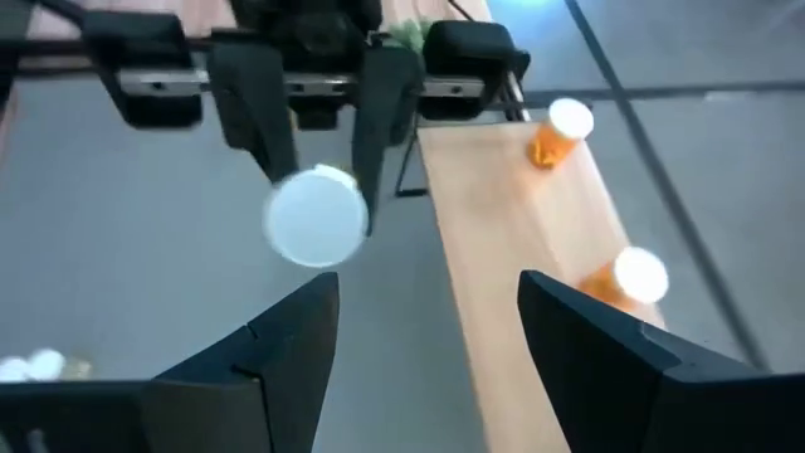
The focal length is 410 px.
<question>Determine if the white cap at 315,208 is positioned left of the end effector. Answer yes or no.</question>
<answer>Yes</answer>
